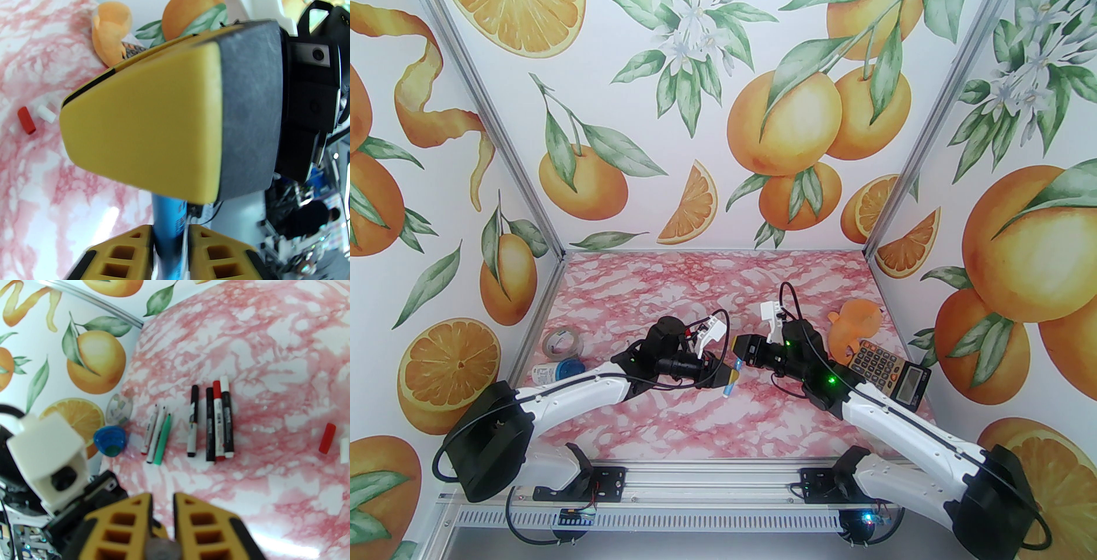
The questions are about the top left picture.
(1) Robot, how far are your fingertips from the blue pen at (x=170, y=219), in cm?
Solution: 2.2 cm
